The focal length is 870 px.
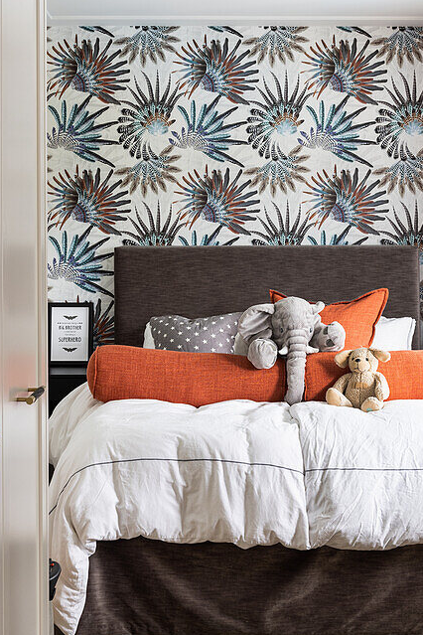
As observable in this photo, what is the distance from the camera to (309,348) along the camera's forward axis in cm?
356

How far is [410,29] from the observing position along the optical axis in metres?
4.96

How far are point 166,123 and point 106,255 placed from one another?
841mm

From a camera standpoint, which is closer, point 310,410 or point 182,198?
point 310,410

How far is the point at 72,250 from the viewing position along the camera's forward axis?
5.06 meters

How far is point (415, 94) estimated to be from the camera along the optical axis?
4966mm

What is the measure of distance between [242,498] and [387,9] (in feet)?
10.2

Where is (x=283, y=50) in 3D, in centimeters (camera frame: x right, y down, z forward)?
(42, -155, 496)

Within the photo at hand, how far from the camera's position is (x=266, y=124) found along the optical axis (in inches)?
196

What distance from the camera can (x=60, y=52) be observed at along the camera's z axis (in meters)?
4.97

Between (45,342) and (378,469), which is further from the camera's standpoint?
(378,469)

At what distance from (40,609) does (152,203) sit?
3441mm

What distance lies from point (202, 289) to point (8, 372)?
11.2ft

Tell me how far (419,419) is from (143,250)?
7.91 feet

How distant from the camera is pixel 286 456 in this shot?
2.73 m

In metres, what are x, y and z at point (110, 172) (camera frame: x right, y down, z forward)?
(-0.58, -0.84, 5.00)

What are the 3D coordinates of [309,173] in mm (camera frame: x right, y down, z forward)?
(571, -840, 4998)

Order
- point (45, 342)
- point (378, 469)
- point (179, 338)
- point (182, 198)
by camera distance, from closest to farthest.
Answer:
point (45, 342) → point (378, 469) → point (179, 338) → point (182, 198)

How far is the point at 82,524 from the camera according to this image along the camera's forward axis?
2.67m

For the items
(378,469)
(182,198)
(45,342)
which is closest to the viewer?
(45,342)

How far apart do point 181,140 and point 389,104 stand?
48.7 inches

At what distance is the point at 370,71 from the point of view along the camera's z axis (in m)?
4.96
